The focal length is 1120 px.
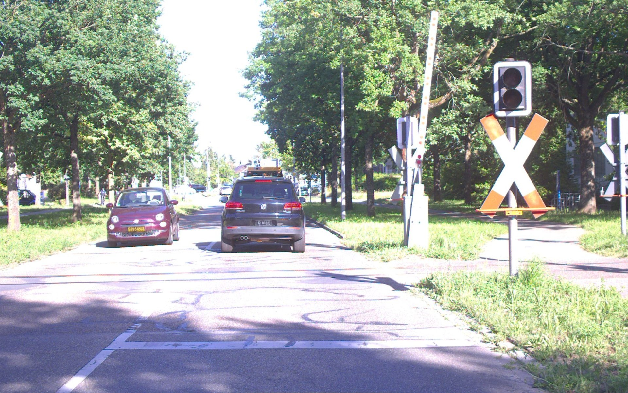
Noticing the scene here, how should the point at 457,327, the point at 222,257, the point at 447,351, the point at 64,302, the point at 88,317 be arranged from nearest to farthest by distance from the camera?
the point at 447,351
the point at 457,327
the point at 88,317
the point at 64,302
the point at 222,257

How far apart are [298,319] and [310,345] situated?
203 centimetres

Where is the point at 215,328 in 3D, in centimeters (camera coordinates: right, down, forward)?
(-101, 142, 1175)

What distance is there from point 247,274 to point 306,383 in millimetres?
10140

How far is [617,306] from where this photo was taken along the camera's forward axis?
37.6 ft

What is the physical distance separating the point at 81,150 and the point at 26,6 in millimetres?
20392

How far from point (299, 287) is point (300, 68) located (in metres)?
29.8

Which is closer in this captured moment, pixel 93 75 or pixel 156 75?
pixel 93 75

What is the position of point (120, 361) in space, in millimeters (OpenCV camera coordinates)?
(-1611, 1411, 9411)

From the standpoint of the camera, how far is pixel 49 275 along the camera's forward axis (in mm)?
18952

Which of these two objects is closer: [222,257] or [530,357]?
[530,357]

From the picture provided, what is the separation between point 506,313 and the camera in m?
11.6

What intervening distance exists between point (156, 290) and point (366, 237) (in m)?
13.6

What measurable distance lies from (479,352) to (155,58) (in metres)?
26.7

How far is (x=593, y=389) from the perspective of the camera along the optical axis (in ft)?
25.3

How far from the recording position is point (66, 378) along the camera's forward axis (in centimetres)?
857

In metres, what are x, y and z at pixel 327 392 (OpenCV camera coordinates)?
(0.11, 1.41, 7.96)

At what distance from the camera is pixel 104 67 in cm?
3384

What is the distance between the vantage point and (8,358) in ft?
32.1

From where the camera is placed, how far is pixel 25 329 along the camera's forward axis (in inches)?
467

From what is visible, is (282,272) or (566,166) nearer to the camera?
(282,272)

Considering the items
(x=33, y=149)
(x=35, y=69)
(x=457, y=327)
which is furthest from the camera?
(x=33, y=149)

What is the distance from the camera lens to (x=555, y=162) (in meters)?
63.4
